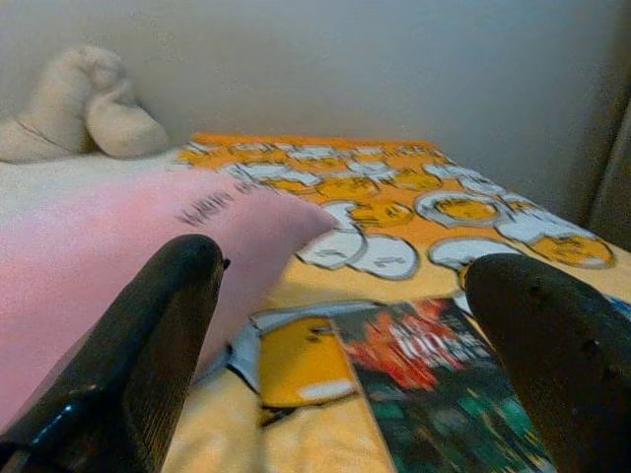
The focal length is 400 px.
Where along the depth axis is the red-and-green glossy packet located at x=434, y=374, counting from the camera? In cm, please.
about 35.1 centimeters
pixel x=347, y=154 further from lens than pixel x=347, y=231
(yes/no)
yes
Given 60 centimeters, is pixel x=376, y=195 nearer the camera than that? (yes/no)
no
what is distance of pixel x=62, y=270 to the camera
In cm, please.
about 23.2 centimeters
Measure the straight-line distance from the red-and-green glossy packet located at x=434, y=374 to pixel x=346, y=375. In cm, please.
about 7.7 centimeters
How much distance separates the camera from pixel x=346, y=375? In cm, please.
about 35.0 centimeters
